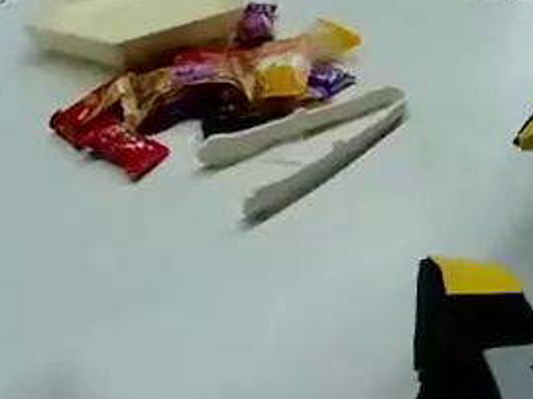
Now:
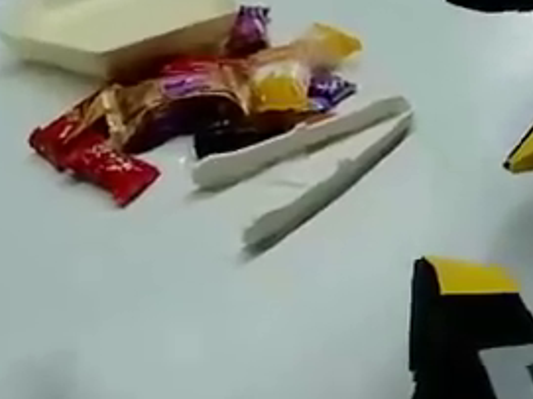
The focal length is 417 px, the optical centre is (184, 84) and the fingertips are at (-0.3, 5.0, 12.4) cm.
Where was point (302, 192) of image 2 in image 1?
[300, 168]
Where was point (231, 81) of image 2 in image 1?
[236, 70]
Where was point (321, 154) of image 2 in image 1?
[319, 137]
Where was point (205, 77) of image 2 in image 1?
[213, 66]
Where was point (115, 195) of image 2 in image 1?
[127, 171]
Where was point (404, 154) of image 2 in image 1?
[397, 138]
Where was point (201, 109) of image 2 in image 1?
[208, 95]
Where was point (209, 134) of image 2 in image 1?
[215, 118]
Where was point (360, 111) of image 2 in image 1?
[356, 99]
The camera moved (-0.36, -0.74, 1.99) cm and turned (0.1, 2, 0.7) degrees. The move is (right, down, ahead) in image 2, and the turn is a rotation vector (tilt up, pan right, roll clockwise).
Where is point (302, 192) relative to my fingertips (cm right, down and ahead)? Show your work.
In image 1: (300, 168)
Lens distortion: too large to triangulate
Estimated depth: about 18.0 cm
Right of the camera: about 5.4 cm
Down from the camera: about 4.9 cm
From the fingertips = (right, down, depth) - fingertips = (5.4, 4.9, 18.0) - (-0.3, 5.0, 12.4) = (5.7, -0.1, 5.6) cm
Between the fingers? no
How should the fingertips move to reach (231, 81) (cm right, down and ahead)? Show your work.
In image 1: (236, 70)
Lens distortion: small
With the camera's turn undone = (236, 70) rotated by (-0.1, -2, -0.7) degrees = (221, 70)
Disparity in y = 70 - 81 = -11 px
Pixels from centre = 70 - 84 = -14 px
Depth = (focal length * move down - pixels from centre * move ahead) / disparity = (417 * (-0.74) - (-14) * 1.99) / (-11) = (-308.58 - (-27.86)) / (-11) = -280.72 / (-11) = 25.5 cm
Right of the camera = (x - centre x) * depth / focal length = (231 - 184) * 25.5 / 417 = 2.9 cm
Down from the camera = (y - centre y) * depth / focal length = (81 - 84) * 25.5 / 417 = -0.2 cm
From the fingertips = (right, down, depth) - fingertips = (2.9, -0.2, 25.5) - (-0.3, 5.0, 12.4) = (3.2, -5.2, 13.1) cm
Between the fingers? no
